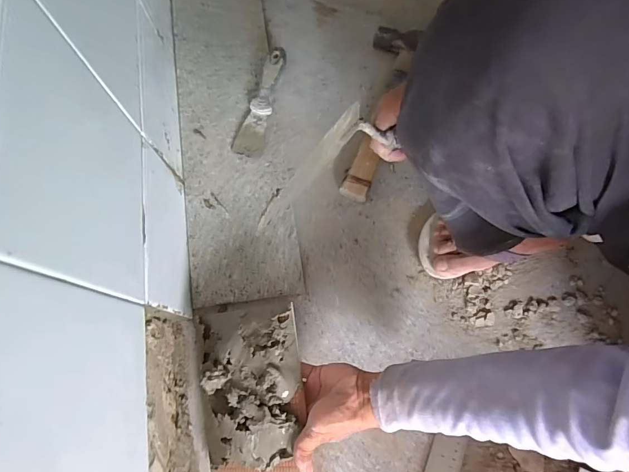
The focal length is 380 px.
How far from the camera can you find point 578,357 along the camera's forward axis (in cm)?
29.1

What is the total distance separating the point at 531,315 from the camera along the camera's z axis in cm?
51.6

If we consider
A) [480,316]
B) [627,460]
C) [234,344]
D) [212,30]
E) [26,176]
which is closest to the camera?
[627,460]

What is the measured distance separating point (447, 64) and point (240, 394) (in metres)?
0.381

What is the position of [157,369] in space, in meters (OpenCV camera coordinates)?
(-0.183, 0.156, 0.437)

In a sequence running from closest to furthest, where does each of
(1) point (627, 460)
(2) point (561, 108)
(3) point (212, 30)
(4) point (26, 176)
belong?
(2) point (561, 108) → (1) point (627, 460) → (4) point (26, 176) → (3) point (212, 30)

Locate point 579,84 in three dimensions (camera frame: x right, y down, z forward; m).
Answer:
(0.112, -0.063, 0.163)

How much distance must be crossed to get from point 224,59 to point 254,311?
409mm

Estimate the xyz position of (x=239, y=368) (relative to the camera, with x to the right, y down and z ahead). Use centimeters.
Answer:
(-8.6, 15.4, 43.2)

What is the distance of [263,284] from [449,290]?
262 mm

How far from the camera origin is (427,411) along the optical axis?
0.344m

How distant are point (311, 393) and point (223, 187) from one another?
315 mm

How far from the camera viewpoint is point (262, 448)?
41.2cm

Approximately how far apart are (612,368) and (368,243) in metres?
0.331

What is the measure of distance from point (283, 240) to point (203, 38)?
14.09 inches

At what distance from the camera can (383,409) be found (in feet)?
1.211

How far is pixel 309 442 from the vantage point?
39.1cm

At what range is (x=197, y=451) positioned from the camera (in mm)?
469

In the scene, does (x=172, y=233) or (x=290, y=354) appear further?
(x=172, y=233)

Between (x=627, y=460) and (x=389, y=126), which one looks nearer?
(x=627, y=460)

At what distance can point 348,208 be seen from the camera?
569 millimetres

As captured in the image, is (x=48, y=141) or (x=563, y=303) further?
(x=563, y=303)

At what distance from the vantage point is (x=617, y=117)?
0.176 meters
